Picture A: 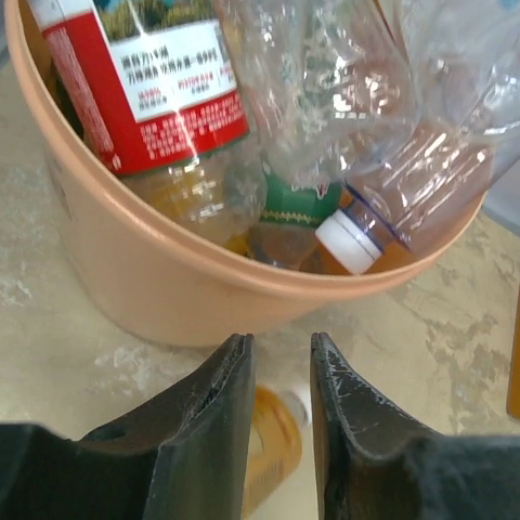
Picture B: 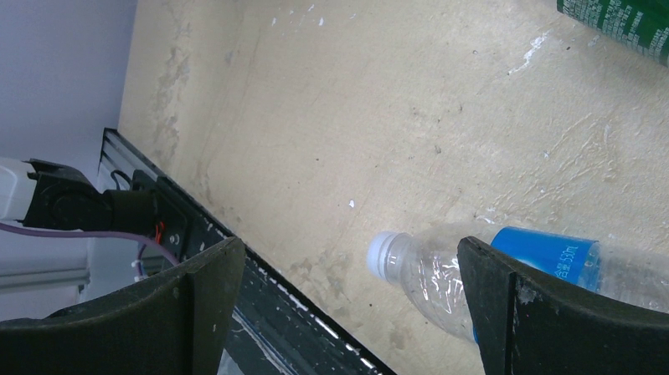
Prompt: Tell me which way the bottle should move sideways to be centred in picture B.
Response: left

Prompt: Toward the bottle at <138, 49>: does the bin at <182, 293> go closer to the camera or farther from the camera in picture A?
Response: closer

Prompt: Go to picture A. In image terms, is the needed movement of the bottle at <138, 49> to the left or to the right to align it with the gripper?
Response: right

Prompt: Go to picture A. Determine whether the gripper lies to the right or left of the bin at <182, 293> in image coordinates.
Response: right

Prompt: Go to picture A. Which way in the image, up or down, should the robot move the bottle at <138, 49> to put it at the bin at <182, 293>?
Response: down

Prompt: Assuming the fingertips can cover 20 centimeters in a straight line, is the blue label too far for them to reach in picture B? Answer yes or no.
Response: No

